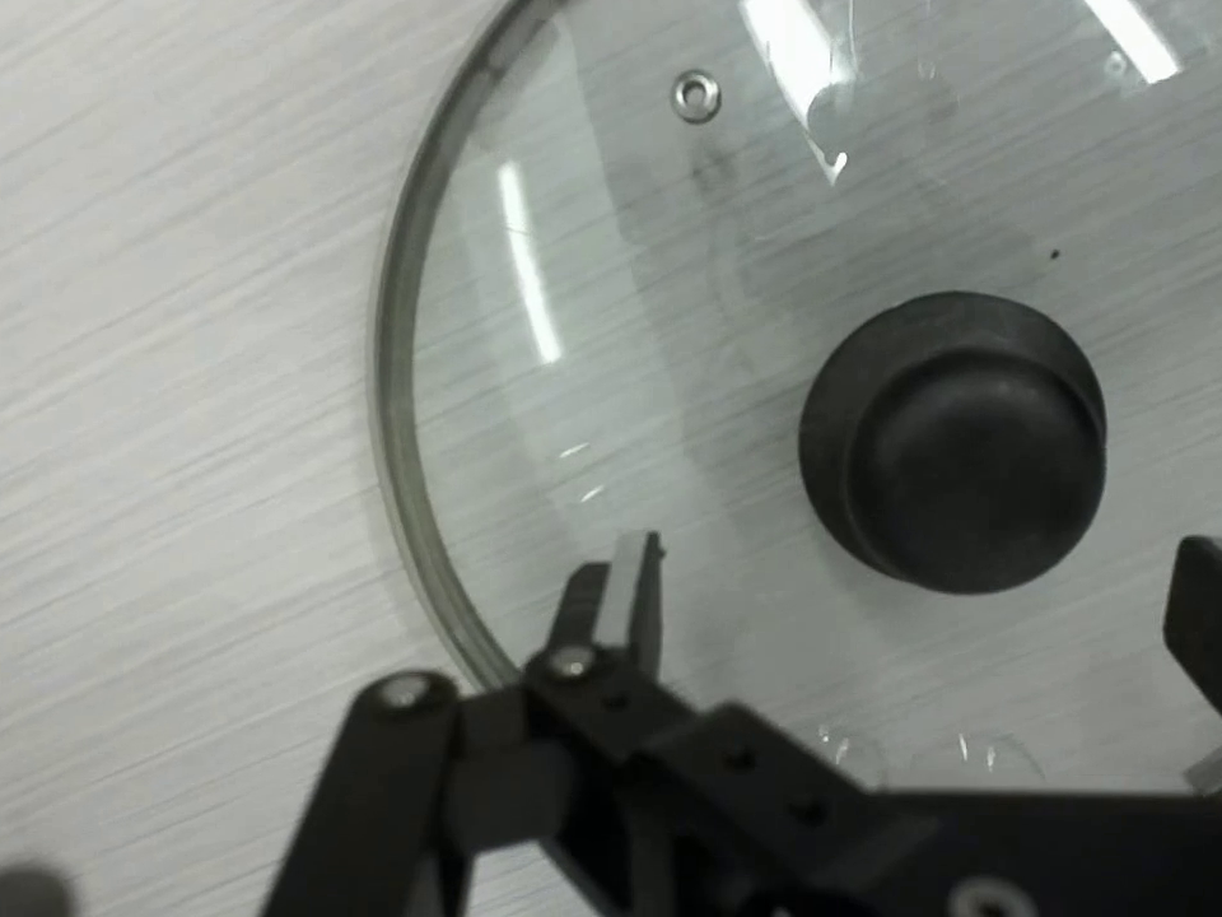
(1) the depth at the black knob @ (952, 437)?
Solution: 15.6 centimeters
(2) What's the black knob @ (952, 437)'s width?
Solution: 5.4 centimeters
(3) i need the depth for the lid @ (946, 199)
Solution: 20.7 centimeters
